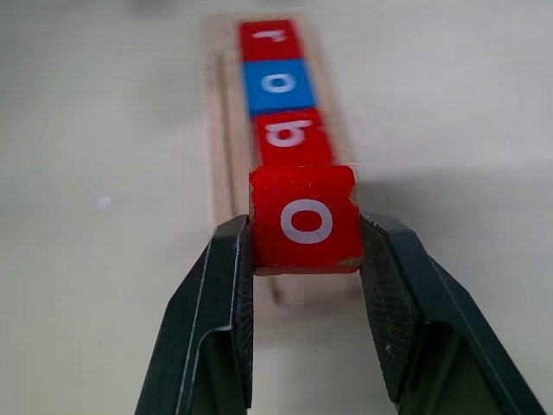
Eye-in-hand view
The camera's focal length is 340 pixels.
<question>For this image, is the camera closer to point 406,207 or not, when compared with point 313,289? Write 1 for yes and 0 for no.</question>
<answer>0</answer>
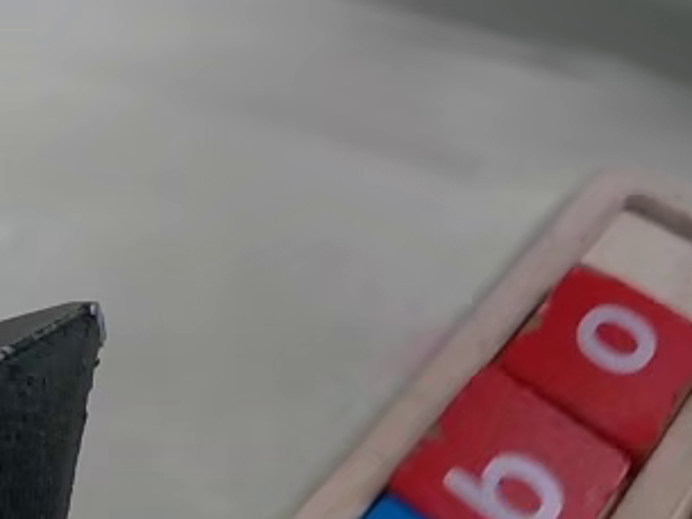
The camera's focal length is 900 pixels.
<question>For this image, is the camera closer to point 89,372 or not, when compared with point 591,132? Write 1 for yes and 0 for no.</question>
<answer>1</answer>
